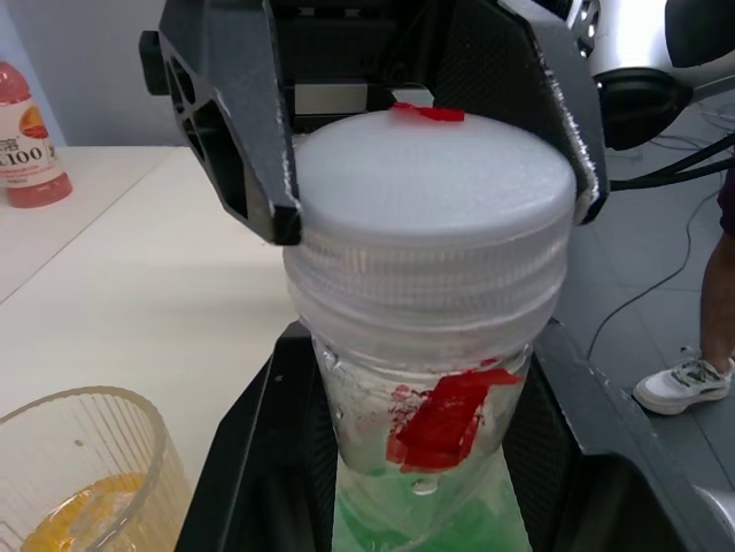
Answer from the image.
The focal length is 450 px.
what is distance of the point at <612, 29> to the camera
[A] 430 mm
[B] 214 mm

[B] 214 mm

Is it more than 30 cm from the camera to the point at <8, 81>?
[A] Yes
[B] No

[A] Yes

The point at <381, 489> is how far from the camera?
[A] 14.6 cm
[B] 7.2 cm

[B] 7.2 cm

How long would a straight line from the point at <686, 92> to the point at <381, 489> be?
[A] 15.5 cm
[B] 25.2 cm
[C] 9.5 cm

[B] 25.2 cm

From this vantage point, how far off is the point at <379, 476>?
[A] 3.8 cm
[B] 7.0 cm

[B] 7.0 cm

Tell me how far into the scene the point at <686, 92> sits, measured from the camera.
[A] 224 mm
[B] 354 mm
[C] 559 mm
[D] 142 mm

[A] 224 mm

